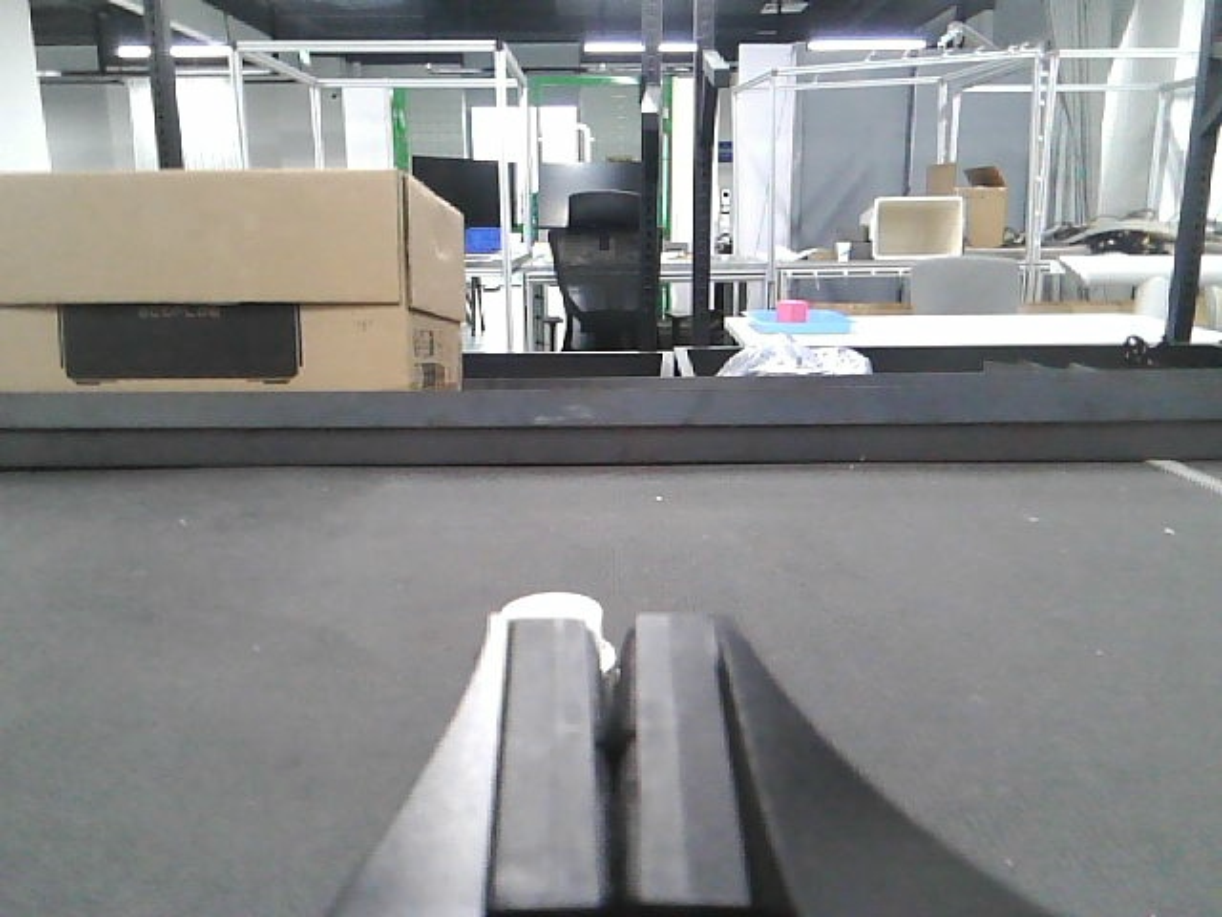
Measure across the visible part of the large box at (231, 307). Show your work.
Real size ≈ 21.6 cm
Opposite edges: (231, 172), (231, 388)
Size in the image = 388 - 172 = 216 px
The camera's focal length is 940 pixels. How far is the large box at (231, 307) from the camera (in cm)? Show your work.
Distance from the camera = focal length * real size / size in the image = 940 * 21.6 / 216 = 94.0 cm
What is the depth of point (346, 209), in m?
0.943
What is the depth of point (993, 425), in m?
0.946
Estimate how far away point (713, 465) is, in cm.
96.2
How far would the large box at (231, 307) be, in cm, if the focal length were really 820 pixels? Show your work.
Distance from the camera = focal length * real size / size in the image = 820 * 21.6 / 216 = 82.0 cm
